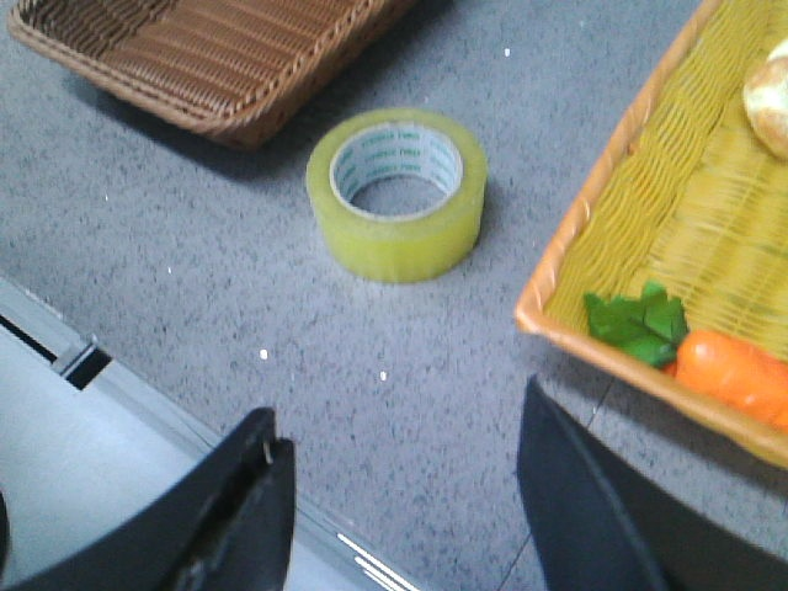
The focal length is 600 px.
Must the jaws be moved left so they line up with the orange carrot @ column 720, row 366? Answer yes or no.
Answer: No.
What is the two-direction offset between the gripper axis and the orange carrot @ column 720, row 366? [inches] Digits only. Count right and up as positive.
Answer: (6.0, -2.7)
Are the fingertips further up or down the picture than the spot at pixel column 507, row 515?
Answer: Up.
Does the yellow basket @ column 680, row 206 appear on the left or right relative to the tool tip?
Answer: right
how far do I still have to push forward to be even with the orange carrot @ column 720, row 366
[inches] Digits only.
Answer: 6.3
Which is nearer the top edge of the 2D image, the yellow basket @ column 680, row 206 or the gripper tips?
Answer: The yellow basket @ column 680, row 206.
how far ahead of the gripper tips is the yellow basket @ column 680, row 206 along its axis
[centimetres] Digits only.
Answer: 28.8
